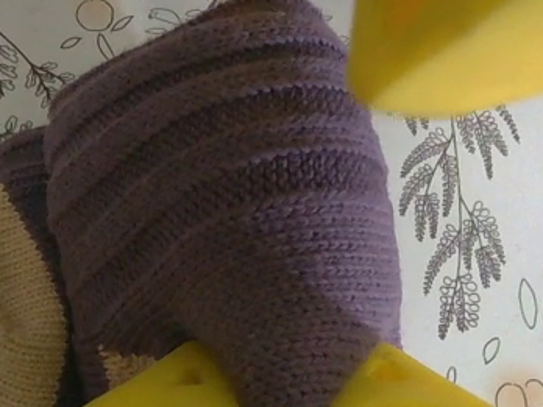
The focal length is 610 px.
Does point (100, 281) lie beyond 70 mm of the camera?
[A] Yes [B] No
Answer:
A
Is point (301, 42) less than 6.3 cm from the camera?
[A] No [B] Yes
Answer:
A
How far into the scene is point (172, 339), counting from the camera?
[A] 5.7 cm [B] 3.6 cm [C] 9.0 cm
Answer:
C
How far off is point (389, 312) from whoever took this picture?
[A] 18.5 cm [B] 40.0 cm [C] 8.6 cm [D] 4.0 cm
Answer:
C
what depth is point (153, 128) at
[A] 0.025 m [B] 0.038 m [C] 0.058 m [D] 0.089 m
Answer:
D
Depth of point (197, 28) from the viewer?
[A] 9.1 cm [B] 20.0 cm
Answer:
A
